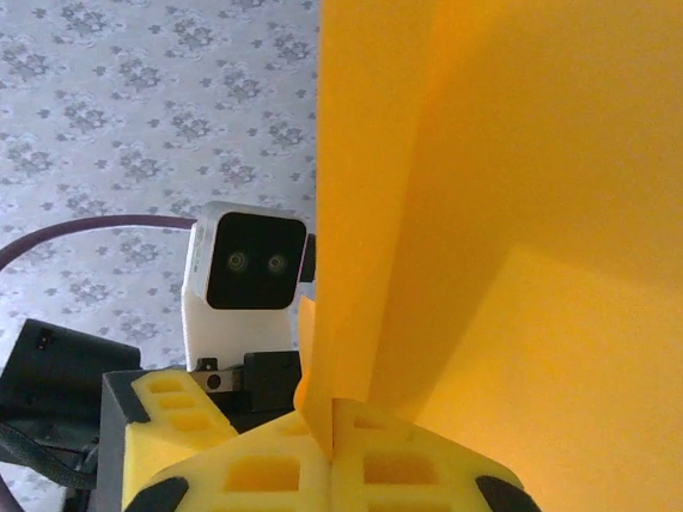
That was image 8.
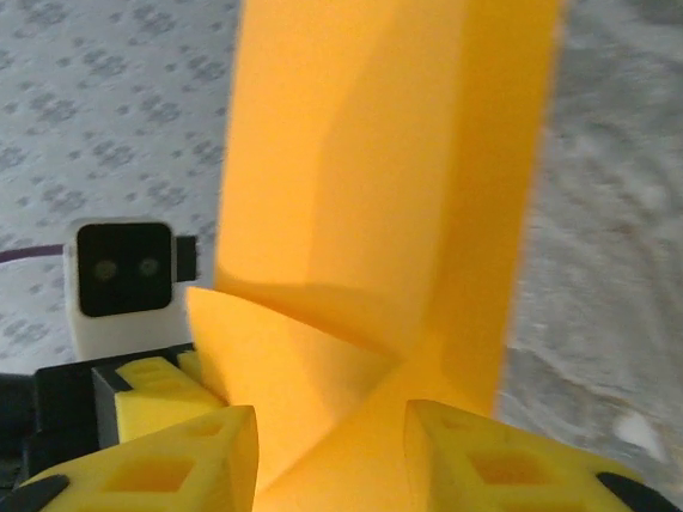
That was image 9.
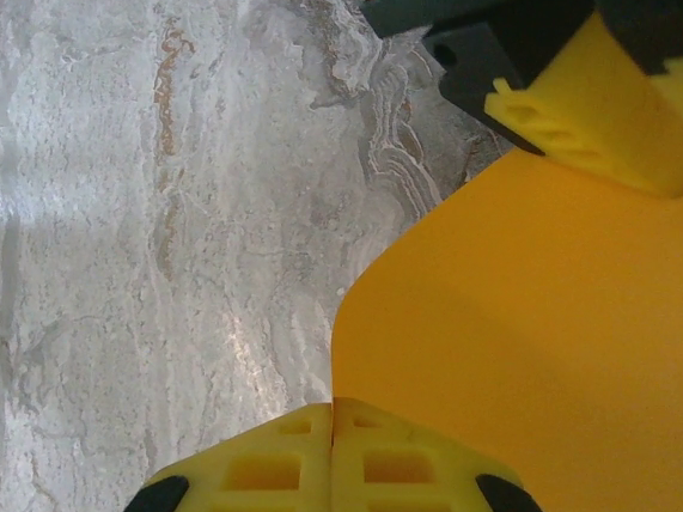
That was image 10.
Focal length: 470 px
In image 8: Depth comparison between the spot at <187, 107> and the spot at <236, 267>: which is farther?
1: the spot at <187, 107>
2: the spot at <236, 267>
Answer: 1
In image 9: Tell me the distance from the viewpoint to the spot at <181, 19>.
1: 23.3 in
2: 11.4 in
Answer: 1
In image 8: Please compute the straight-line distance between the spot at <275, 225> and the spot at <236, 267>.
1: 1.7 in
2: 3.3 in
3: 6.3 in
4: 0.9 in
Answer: 4
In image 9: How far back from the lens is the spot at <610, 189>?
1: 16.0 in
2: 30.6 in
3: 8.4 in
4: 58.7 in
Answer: 3
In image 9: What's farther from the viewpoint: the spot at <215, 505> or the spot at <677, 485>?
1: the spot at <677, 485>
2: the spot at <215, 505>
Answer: 1
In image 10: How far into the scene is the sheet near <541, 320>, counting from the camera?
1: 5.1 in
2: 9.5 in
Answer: 1
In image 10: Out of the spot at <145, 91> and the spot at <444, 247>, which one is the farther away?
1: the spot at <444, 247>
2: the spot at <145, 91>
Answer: 2
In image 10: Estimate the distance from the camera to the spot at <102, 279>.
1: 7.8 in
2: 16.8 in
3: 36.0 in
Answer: 1
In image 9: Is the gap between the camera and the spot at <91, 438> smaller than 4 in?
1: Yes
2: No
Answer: 2
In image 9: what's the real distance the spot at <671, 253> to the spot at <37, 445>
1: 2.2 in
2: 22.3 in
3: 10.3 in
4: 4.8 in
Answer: 3
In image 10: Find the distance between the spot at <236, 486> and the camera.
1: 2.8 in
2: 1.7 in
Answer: 1
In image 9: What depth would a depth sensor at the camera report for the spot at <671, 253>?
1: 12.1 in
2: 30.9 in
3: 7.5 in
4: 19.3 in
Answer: 3
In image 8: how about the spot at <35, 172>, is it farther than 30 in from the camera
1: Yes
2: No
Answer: 2
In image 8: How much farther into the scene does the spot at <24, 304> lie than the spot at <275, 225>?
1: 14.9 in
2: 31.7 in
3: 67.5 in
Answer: 1
